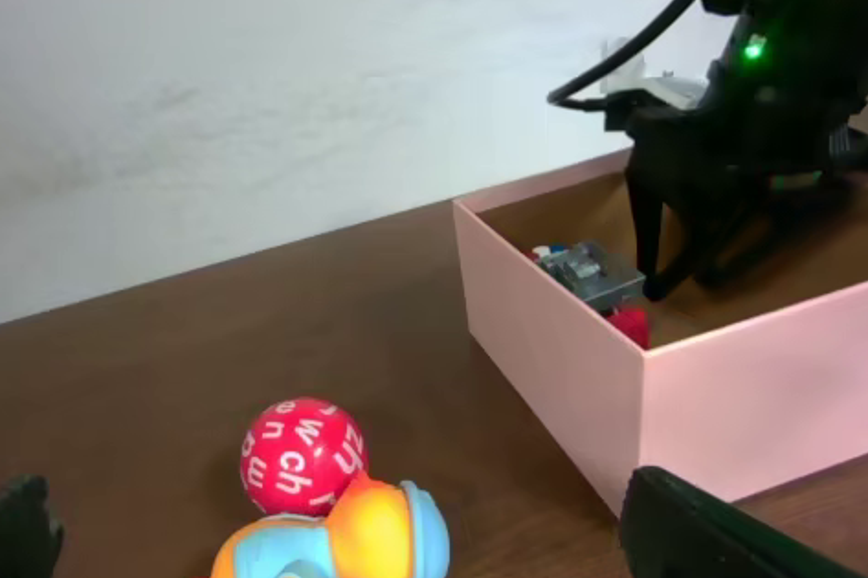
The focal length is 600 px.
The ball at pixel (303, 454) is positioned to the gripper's left.
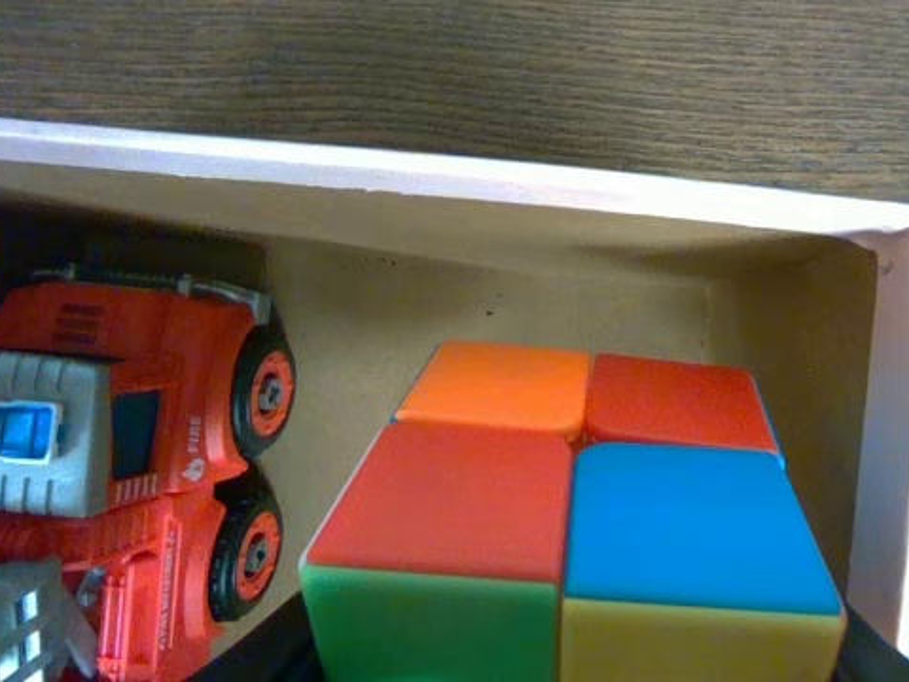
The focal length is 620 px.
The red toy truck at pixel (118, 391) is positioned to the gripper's left.
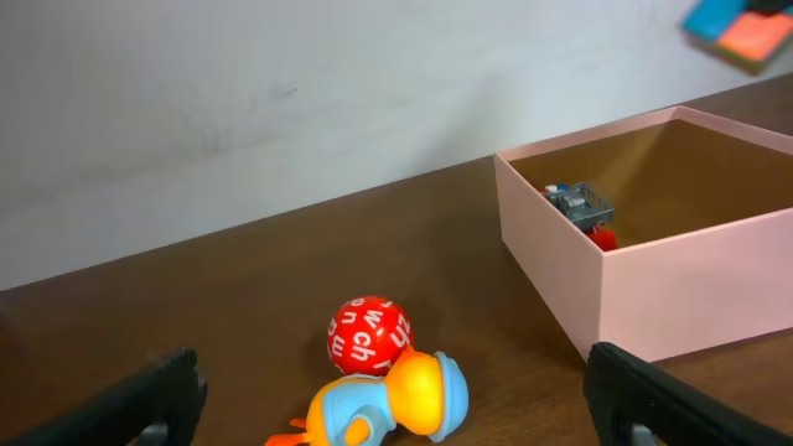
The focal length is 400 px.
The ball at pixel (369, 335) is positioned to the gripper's left.
